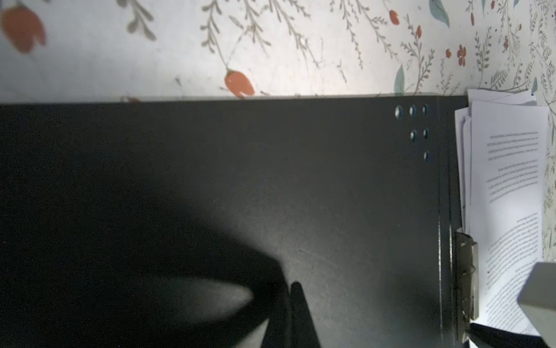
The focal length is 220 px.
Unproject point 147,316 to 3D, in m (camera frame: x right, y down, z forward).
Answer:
(-0.042, 0.043, 0.074)

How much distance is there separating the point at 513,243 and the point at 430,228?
0.617 ft

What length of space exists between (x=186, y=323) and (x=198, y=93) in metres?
0.076

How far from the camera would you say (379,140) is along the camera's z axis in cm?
12.5

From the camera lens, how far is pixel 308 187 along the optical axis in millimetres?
102

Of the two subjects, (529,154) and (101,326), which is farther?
(529,154)

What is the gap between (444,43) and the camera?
157 mm

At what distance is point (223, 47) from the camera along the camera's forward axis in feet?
0.268

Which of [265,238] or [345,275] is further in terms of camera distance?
[345,275]

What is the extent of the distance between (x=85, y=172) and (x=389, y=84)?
14.7 centimetres

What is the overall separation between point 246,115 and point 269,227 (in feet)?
0.146

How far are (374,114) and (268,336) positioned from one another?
11.2 centimetres

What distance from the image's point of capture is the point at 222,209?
0.084 meters

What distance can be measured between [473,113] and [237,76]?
21.1 centimetres

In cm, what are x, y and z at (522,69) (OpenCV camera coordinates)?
(29.5, -11.8, 24.6)

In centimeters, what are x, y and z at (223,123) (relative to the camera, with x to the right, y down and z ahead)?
(-2.0, -1.8, 8.2)

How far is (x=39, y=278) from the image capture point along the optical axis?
0.202ft

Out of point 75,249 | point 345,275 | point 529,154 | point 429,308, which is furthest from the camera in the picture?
point 529,154

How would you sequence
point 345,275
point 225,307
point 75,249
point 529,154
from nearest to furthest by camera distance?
point 75,249
point 225,307
point 345,275
point 529,154

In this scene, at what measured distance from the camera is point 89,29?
0.064 meters

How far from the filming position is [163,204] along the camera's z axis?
0.074 m

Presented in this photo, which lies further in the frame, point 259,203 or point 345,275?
point 345,275

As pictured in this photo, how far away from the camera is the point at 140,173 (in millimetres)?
71
